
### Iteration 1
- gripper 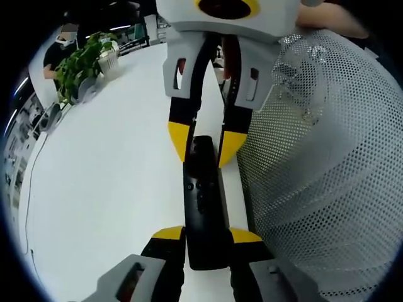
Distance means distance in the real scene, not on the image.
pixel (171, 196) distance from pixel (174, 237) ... 66 millimetres
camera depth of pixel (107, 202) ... 135 millimetres
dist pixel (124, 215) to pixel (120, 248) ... 44 millimetres

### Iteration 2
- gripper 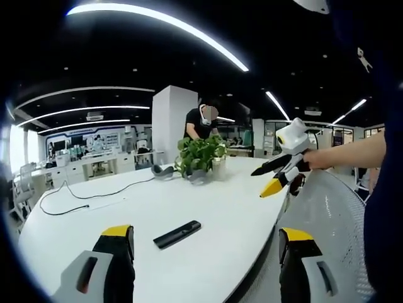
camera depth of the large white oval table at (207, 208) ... 488 millimetres
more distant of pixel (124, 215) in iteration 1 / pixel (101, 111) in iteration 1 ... pixel (101, 111) in iteration 1
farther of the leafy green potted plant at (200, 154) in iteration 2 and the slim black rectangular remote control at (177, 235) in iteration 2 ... the leafy green potted plant
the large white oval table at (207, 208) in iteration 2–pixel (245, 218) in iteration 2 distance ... 149 millimetres
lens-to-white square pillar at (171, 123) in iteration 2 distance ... 3094 millimetres
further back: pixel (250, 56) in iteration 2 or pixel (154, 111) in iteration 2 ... pixel (154, 111) in iteration 2
